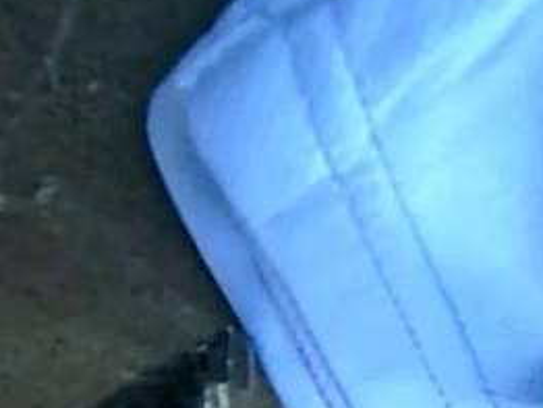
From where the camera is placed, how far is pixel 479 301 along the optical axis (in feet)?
0.406

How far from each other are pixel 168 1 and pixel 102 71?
0.013 metres

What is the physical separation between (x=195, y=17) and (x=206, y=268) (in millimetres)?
37

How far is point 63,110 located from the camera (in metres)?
0.119

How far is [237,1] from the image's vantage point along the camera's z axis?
0.110 meters

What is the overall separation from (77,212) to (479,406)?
0.062 m

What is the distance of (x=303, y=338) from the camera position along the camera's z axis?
131mm

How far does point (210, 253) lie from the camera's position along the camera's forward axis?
0.421 ft

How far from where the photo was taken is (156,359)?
141 mm

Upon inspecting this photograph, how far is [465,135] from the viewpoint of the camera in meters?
0.115

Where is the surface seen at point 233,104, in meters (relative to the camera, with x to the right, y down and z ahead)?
(-0.005, -0.012, 0.114)

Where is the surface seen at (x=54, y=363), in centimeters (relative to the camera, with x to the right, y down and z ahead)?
(-3.3, 2.4, 14.2)

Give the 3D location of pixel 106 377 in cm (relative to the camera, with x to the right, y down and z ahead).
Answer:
(-2.5, 2.6, 14.3)

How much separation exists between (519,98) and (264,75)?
0.030 m

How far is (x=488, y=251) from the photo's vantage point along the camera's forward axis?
0.121m

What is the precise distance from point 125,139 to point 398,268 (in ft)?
0.131

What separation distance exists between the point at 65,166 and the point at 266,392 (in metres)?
0.045

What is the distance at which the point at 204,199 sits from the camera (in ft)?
0.406
